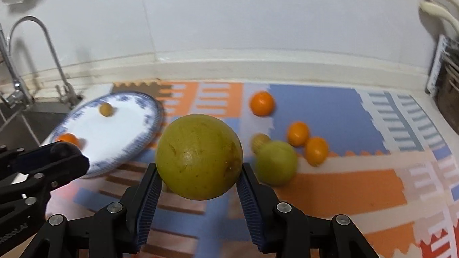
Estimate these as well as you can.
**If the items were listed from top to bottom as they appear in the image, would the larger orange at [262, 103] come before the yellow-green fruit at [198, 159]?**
yes

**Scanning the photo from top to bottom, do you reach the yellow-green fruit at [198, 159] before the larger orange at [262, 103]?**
no

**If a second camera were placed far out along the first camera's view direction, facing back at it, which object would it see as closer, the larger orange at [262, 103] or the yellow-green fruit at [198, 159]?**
the larger orange

